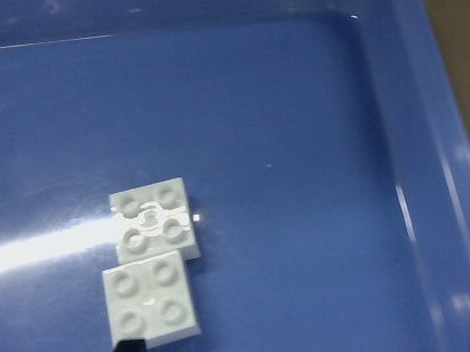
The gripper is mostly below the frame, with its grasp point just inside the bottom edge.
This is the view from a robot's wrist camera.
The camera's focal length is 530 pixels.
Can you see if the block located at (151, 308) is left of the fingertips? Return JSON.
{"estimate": true}
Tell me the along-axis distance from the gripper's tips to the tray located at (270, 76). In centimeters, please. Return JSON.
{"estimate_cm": 13.2}
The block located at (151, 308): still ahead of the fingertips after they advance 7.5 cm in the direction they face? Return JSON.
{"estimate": false}
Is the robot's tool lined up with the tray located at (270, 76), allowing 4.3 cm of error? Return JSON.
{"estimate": false}
